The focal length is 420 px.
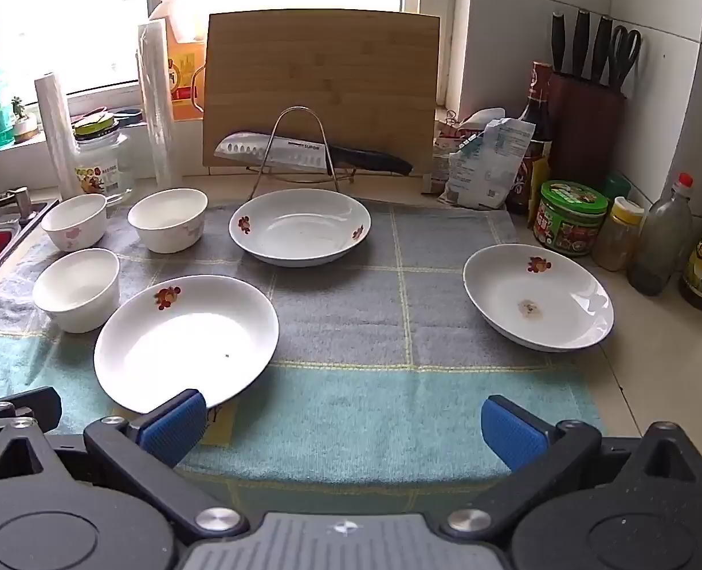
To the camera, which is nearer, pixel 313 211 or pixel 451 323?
pixel 451 323

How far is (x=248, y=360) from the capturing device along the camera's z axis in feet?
1.25

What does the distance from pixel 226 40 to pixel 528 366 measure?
1.990 ft

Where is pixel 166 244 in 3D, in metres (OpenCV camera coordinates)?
(-0.232, -0.052, 0.501)

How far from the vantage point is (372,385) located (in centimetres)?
37.5

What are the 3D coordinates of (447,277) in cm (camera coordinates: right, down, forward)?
(11.6, -0.9, 50.4)

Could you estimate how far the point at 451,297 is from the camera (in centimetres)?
47.5

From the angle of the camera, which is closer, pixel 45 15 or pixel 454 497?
pixel 454 497

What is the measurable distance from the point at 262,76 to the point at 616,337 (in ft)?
1.97

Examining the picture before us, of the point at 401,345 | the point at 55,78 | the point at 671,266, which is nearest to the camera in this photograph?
the point at 401,345

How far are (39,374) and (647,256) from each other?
0.75m

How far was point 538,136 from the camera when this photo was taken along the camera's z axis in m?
0.56

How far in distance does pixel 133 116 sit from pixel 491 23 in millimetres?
643

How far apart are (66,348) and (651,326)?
0.70m

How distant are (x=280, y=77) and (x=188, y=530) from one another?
63.6 centimetres

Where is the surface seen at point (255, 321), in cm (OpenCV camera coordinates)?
(-9.4, 3.6, 40.9)

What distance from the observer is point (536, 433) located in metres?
0.10

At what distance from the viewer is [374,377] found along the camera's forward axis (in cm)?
38.3

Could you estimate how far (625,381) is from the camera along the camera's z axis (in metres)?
0.38

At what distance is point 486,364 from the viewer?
1.301 feet

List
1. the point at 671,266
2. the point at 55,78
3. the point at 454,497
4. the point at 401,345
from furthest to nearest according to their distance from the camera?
the point at 55,78
the point at 671,266
the point at 401,345
the point at 454,497

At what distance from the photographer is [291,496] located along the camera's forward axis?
0.30m
